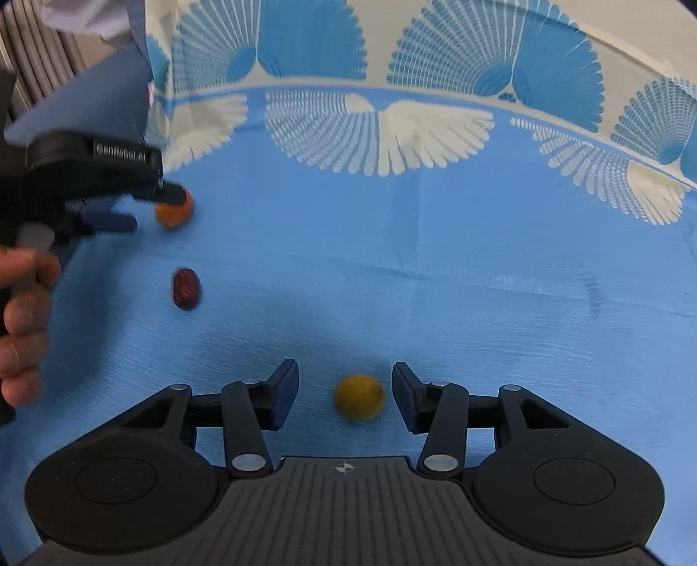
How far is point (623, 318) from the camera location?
0.18m

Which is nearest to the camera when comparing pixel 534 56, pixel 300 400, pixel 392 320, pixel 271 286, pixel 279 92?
pixel 300 400

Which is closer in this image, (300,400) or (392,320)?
(300,400)

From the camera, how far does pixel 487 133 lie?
0.994 feet

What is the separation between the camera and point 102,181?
0.459ft

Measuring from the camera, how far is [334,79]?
33.8 centimetres

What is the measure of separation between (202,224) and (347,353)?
7.22 inches

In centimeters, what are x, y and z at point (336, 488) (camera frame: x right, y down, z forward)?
(-0.2, 3.5, 5.0)

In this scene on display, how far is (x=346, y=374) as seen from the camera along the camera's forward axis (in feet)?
0.62

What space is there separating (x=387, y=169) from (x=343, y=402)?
0.701 feet

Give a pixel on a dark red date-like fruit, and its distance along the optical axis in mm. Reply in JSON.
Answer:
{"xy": [186, 288], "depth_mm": 216}

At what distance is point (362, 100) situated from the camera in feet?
1.13

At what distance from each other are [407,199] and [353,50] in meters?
0.21

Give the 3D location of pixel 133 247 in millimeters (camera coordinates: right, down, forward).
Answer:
(-207, -44, 268)

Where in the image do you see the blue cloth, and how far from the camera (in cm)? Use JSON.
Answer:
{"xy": [436, 261], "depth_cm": 22.6}

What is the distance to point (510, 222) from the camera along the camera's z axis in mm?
240

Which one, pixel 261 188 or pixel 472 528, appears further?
pixel 261 188

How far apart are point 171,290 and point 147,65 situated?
362mm

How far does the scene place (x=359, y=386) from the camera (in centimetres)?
17.0

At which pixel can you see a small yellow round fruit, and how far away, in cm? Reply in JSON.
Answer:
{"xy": [360, 397], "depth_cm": 16.8}
